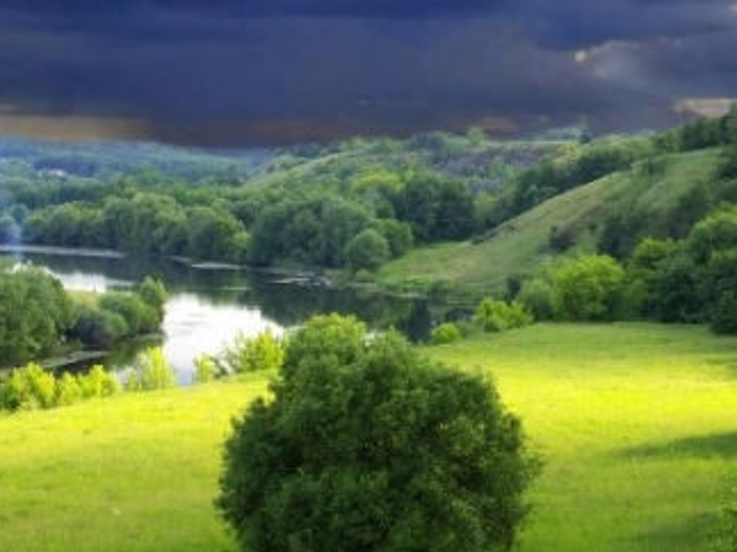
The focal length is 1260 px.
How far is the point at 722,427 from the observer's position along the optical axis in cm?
6160

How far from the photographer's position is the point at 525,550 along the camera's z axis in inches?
1574

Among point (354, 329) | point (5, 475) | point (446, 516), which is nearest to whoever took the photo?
point (446, 516)

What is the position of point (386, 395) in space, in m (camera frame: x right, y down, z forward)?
(0.57, 3.72, 39.13)

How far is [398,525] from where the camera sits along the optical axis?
121 feet

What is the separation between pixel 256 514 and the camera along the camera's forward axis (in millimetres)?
38646

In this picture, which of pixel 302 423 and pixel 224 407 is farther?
pixel 224 407

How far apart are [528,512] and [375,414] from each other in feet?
18.6

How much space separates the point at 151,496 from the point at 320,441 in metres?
14.8

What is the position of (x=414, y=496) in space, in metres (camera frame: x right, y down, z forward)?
(1.37, 6.56, 37.60)

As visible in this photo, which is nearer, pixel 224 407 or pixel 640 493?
pixel 640 493

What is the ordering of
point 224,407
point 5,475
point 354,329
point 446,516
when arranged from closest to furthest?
1. point 446,516
2. point 354,329
3. point 5,475
4. point 224,407

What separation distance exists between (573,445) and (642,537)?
19.7 meters

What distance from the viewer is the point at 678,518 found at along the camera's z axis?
41.0m

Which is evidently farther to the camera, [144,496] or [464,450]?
[144,496]

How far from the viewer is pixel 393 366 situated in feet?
130

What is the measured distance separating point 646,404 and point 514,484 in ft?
113

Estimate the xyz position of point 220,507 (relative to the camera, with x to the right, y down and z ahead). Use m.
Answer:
(-4.72, 7.39, 40.35)

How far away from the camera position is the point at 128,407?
3080 inches

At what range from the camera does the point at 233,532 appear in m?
40.0

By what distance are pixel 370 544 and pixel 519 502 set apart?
499cm

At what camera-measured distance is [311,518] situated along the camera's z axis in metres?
37.4

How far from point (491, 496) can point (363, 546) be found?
4287mm
